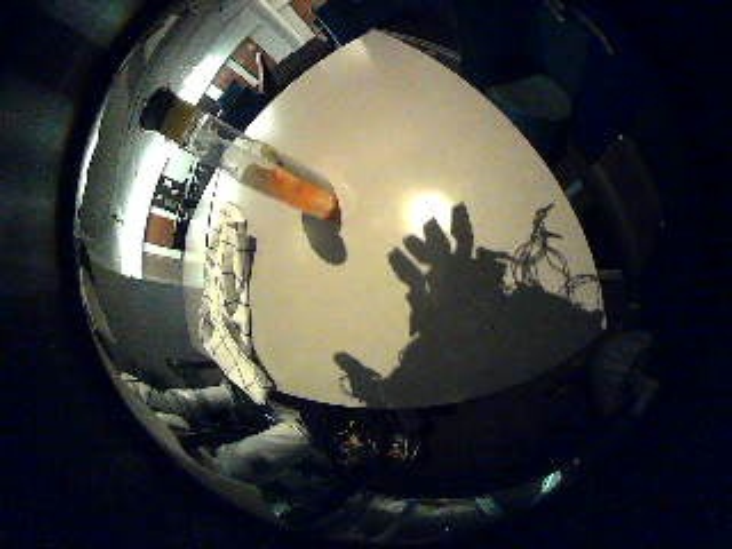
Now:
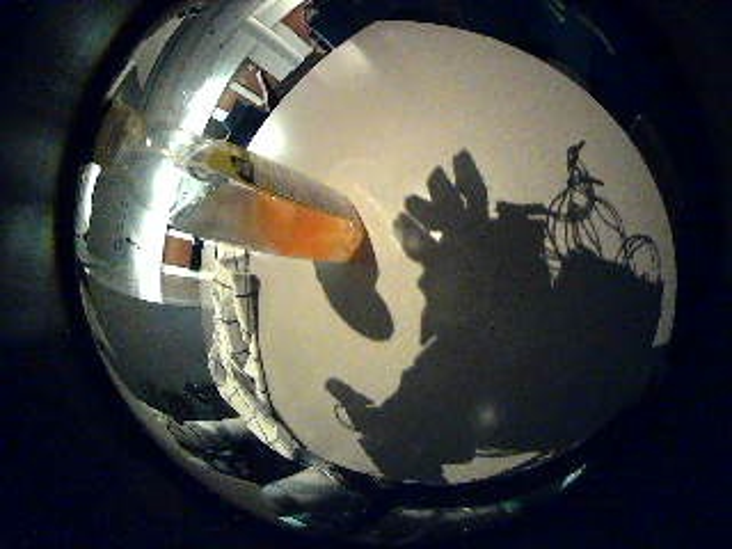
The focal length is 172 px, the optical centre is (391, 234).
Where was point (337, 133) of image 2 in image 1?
[327, 135]
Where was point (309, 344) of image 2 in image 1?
[293, 278]
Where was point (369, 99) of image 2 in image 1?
[352, 112]
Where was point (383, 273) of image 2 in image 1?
[344, 225]
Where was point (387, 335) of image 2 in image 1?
[343, 262]
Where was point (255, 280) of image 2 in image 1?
[252, 238]
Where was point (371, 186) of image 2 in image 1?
[344, 175]
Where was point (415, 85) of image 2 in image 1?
[384, 106]
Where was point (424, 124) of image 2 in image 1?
[382, 138]
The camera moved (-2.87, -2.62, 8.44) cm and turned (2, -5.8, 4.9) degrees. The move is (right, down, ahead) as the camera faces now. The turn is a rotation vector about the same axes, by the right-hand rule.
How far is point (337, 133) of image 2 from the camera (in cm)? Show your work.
Match in image 1: (327, 135)
Lens distortion: too large to triangulate
Estimated depth ≈ 18.3 cm
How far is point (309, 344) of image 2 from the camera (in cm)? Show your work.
Match in image 1: (293, 278)
Lens distortion: too large to triangulate
Estimated depth ≈ 13.5 cm
